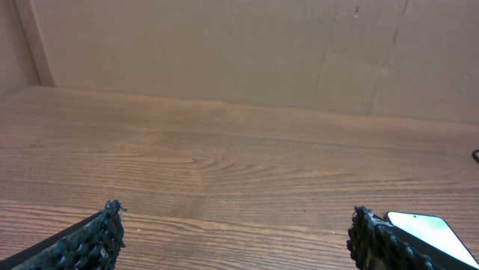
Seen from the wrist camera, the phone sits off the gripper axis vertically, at 16.5 centimetres down.
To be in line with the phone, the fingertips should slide 23.6 centimetres to the right.
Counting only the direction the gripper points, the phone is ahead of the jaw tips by 15.1 centimetres.
